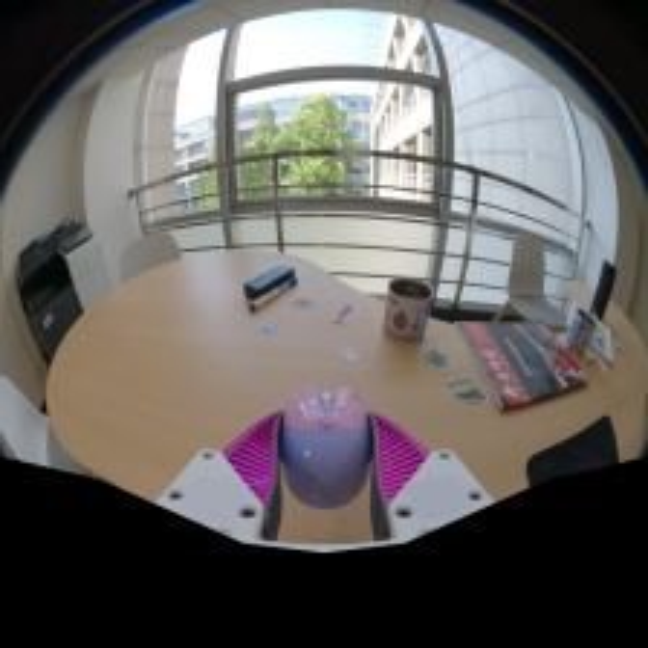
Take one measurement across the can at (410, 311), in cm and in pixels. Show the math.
Physical size ≈ 6.7 cm
Opposite edges: (385, 307), (428, 315)
Size in pixels = √((428 - 385)² + (315 - 307)²) = 44 px
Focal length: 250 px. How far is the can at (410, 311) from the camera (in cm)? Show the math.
Distance = focal length × physical size / size in pixels = 250 × 6.7 / 44 = 38.1 cm
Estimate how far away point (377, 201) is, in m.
1.510
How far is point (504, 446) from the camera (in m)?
0.220
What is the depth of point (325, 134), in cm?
128.1
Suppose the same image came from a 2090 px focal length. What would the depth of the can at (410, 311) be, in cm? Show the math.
Distance = focal length × physical size / size in pixels = 2090 × 6.7 / 44 = 318.2 cm
